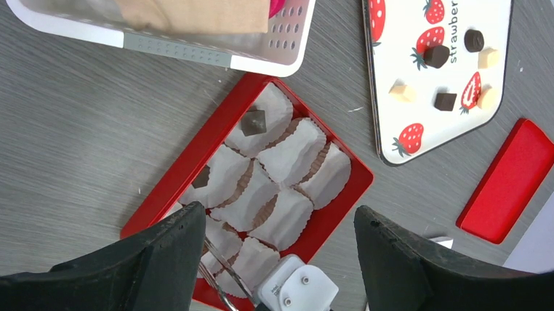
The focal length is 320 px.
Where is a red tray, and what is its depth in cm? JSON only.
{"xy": [527, 156], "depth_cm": 65.5}
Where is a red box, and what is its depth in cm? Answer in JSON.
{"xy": [326, 218], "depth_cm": 42.5}
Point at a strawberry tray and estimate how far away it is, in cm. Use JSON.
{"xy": [437, 33], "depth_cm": 44.0}
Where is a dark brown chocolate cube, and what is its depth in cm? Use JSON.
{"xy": [446, 98], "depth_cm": 47.4}
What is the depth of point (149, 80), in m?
0.309
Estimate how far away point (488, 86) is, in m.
0.518
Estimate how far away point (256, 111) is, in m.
0.349
